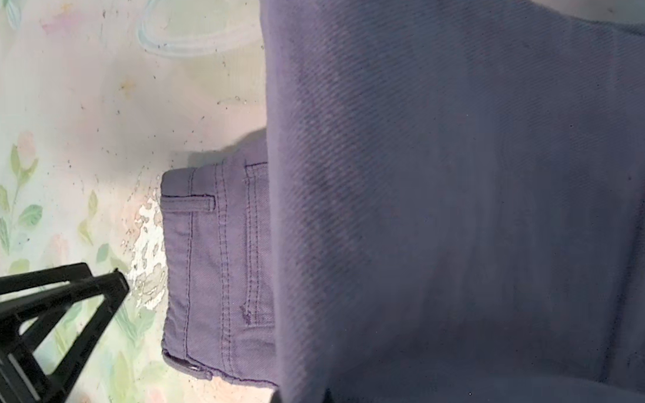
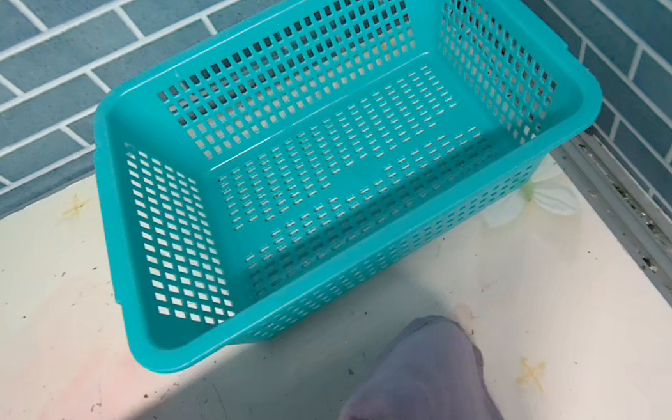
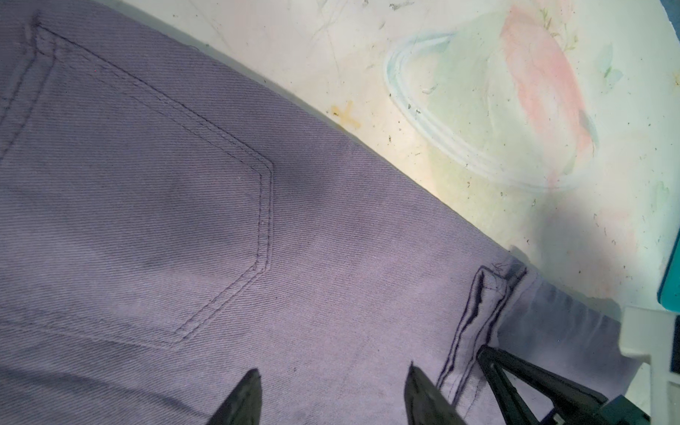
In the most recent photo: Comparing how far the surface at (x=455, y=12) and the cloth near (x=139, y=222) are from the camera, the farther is the surface at (x=455, y=12).
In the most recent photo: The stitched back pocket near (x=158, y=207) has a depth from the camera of 14.2 cm.
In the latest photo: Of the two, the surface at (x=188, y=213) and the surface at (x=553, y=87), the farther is the surface at (x=553, y=87).
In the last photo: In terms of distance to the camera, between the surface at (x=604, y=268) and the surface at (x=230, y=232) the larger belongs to the surface at (x=604, y=268).
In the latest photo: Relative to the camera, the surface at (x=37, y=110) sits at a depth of 12.4 cm.
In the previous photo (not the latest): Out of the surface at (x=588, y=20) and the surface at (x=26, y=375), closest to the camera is the surface at (x=588, y=20).
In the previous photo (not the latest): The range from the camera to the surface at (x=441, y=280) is 35.9 cm.
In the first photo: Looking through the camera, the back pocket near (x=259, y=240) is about 33.0 cm away.
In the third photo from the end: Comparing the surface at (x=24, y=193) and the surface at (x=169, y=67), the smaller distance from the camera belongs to the surface at (x=169, y=67).
